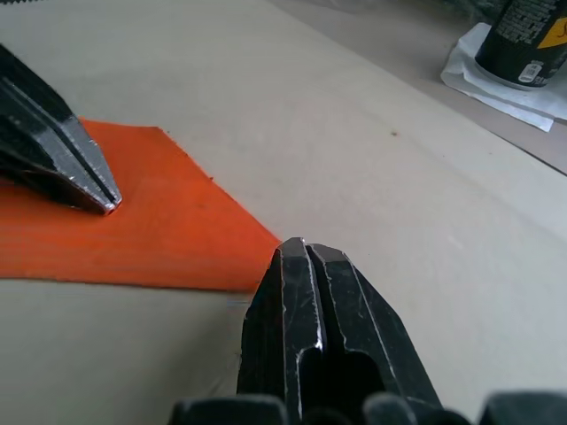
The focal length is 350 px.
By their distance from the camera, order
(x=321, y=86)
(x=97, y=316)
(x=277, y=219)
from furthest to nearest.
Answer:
(x=321, y=86), (x=277, y=219), (x=97, y=316)

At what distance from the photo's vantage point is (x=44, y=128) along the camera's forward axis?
0.107m

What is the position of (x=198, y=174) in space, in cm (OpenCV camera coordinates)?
(-3.3, -1.4, 13.6)

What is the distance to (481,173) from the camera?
0.556 ft

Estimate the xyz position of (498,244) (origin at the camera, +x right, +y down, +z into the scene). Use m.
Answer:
(0.086, 0.014, 0.138)

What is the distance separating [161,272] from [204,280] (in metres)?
0.013

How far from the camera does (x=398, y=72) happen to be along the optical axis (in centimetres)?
23.1

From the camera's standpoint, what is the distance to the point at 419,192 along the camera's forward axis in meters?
0.151

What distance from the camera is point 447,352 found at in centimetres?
10.4

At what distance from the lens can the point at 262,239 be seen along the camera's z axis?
0.393 feet

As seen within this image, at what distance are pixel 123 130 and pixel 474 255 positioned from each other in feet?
0.493

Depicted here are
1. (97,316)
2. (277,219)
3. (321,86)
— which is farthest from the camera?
(321,86)

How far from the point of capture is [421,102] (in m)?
0.210

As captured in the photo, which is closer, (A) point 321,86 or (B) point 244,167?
(B) point 244,167

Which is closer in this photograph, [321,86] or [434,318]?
[434,318]

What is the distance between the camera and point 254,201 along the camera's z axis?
13.2 centimetres

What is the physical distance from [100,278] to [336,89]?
15.5 cm

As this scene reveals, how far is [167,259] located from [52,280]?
0.033 m

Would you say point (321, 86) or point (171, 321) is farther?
point (321, 86)

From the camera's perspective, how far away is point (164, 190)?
0.421ft

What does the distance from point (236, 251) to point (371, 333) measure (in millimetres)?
62

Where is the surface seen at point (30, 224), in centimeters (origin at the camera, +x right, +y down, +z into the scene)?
(-8.2, 0.5, 11.1)

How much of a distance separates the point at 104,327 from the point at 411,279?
9.7 centimetres
